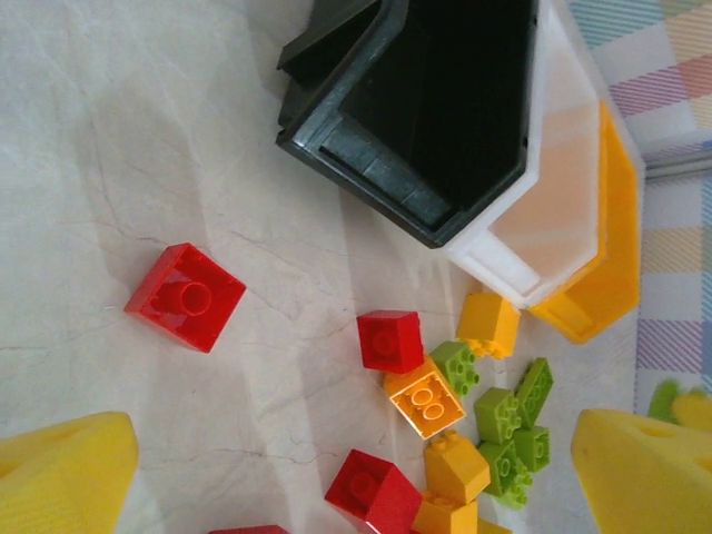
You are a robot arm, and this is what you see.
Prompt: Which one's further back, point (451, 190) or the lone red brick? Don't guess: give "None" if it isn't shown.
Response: point (451, 190)

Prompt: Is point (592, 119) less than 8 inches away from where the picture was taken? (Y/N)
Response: N

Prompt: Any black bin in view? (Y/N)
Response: Y

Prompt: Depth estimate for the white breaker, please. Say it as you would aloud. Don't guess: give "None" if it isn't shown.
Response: None

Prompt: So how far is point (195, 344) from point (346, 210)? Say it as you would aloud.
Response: five inches

